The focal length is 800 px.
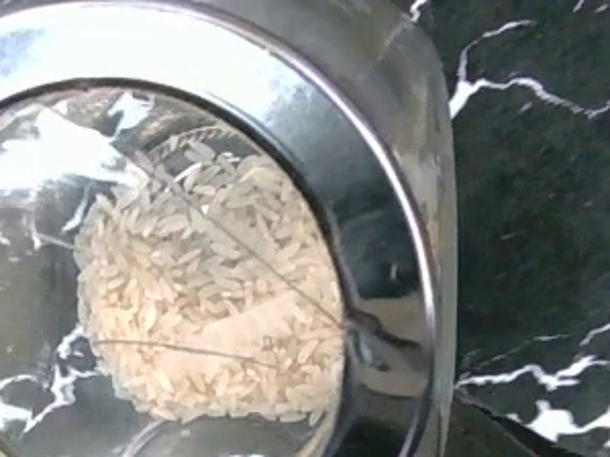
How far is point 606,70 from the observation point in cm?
17.9

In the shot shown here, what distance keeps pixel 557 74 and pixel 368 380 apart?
0.113 meters

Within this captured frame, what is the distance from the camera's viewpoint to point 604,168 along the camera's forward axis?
0.180 m

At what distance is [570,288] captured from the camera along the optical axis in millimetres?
181

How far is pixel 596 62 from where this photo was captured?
17.9 centimetres

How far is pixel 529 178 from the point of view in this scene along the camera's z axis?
181mm

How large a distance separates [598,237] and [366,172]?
111 millimetres

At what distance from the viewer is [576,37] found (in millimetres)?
179

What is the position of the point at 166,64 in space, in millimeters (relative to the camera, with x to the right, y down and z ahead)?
(-15, -17, 84)

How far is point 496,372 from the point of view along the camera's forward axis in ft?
0.600

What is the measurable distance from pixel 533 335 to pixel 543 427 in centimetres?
2.1

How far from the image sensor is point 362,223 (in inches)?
3.39

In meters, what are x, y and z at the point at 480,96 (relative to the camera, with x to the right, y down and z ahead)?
(0.037, -0.028, 0.180)

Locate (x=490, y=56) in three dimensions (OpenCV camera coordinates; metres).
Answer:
(0.038, -0.036, 0.180)

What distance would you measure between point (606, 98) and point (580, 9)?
1.9 cm

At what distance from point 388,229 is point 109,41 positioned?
0.035 m

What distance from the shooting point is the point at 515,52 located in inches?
7.06
